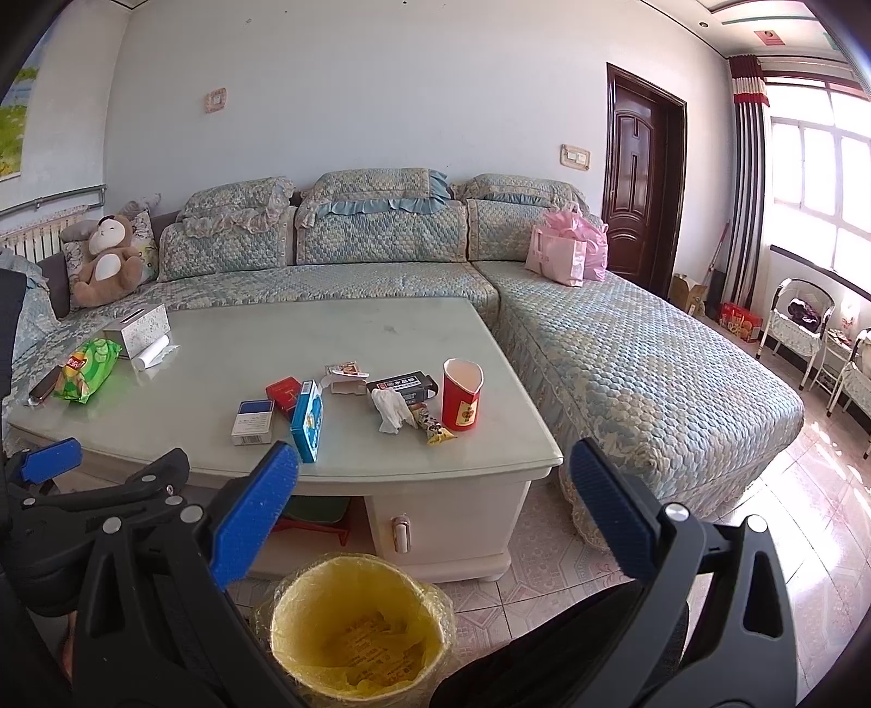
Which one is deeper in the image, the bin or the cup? The bin.
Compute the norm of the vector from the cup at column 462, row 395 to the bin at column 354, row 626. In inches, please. I'd say 22.7 inches.
